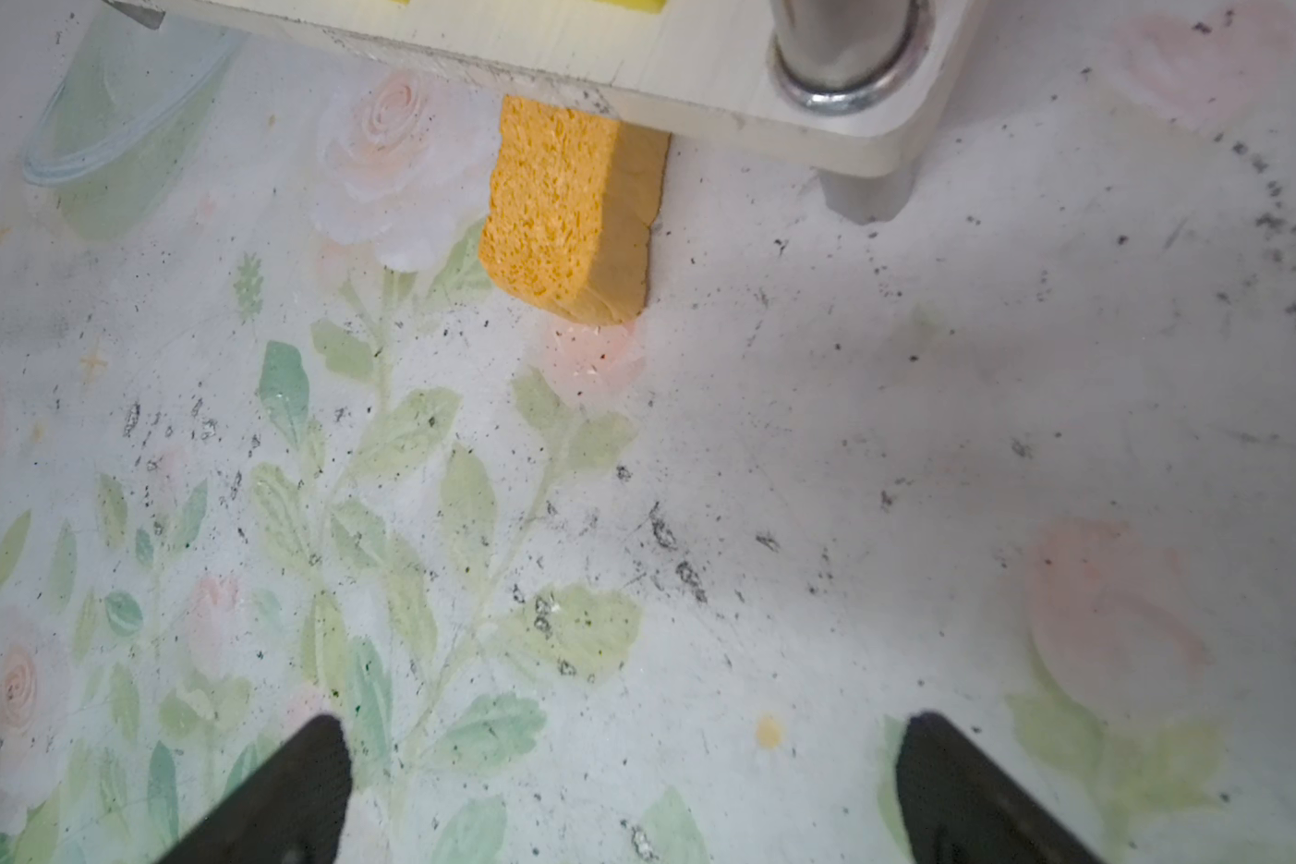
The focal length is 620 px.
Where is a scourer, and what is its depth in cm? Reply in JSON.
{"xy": [582, 167], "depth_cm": 19.3}
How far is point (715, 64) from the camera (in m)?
0.139
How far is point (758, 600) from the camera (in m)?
0.181
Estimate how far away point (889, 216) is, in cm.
17.9
